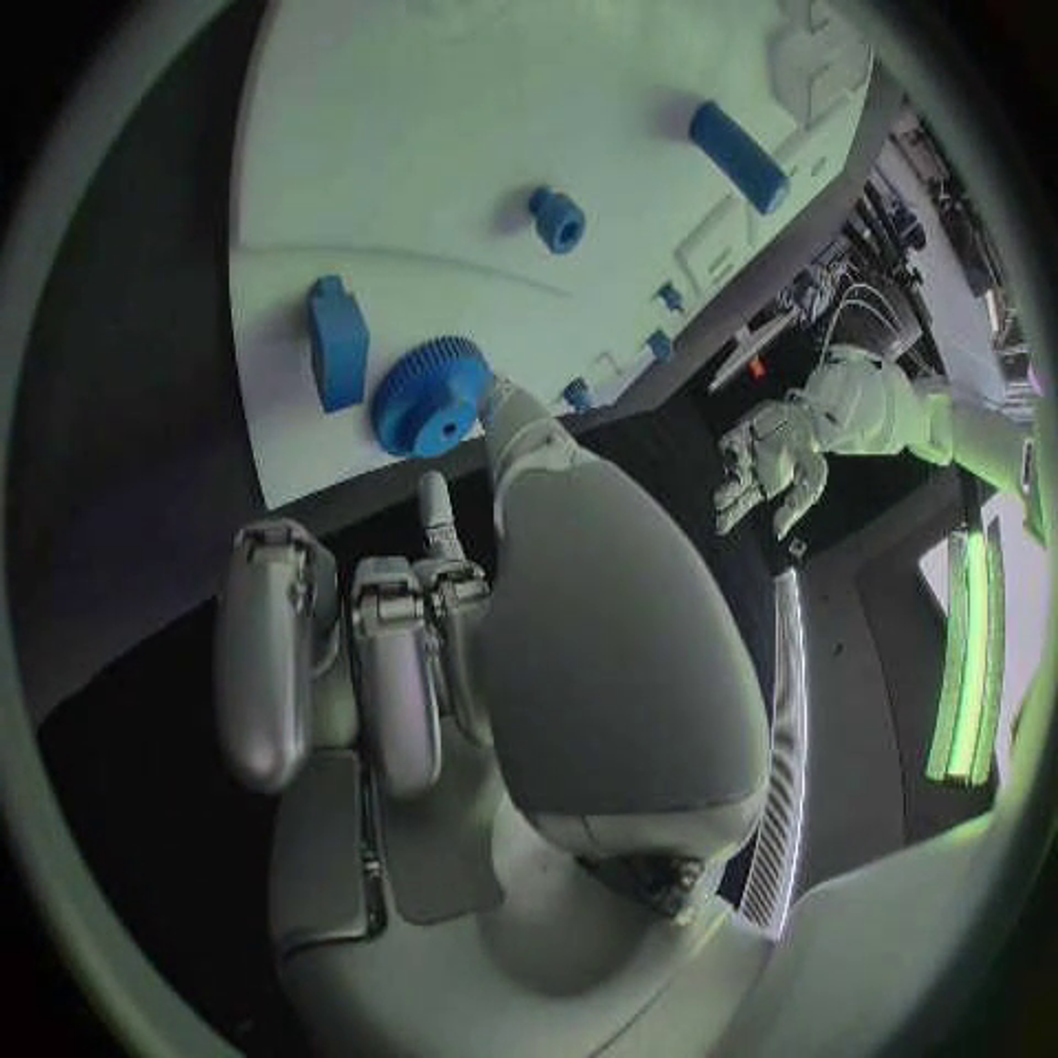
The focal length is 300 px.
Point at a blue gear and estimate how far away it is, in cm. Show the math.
Location: (428, 402)
Endpoints: (383, 447), (480, 350)
Size in the image = √((480 - 383)² + (447 - 350)²) = 137 px
Actual size ≈ 5.5 cm
Distance from the camera = focal length · actual size / size in the image = 300 · 5.5 / 137 = 12.0 cm
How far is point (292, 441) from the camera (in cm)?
9.7
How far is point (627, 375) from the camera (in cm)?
32.2
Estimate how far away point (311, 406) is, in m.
0.091
